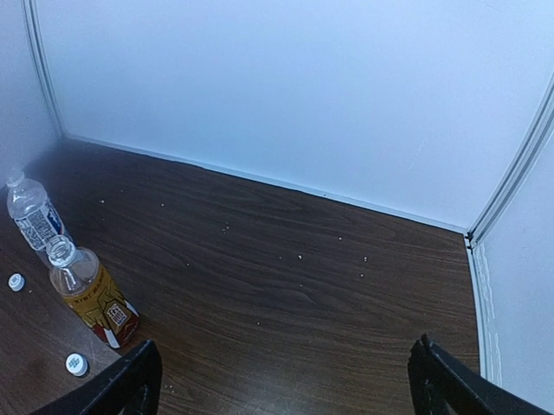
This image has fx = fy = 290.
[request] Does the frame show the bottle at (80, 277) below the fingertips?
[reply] no
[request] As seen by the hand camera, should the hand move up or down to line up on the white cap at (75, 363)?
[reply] down
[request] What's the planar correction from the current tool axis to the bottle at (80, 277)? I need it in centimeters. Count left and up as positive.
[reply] (20.7, -7.8)
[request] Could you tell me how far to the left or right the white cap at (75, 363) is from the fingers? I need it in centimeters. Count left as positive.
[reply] 27.8
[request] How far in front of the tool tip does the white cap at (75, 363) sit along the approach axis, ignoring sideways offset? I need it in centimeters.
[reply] 11.5
